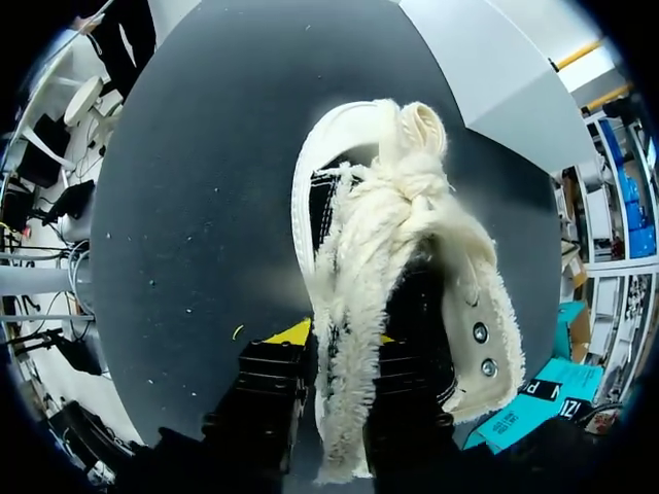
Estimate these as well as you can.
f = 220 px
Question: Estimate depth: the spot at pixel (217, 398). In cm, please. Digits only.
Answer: 11.6

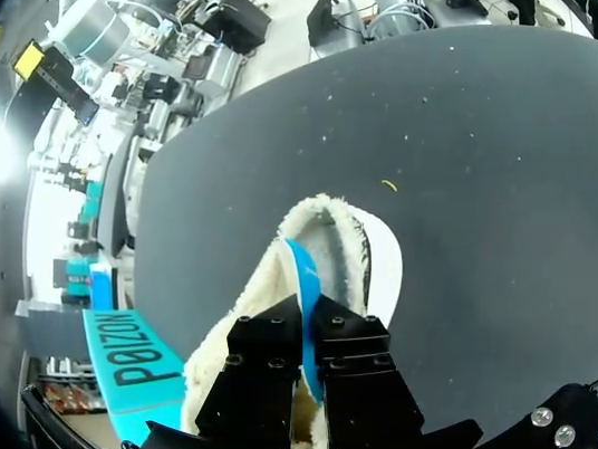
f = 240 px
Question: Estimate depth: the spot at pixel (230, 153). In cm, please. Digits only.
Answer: 27.7

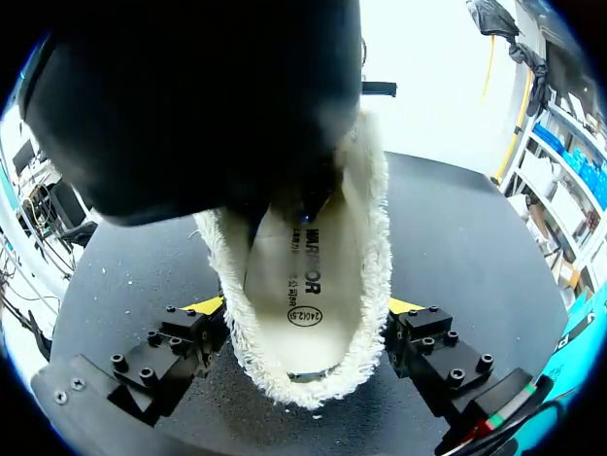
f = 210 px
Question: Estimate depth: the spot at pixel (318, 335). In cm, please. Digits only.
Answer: 8.6

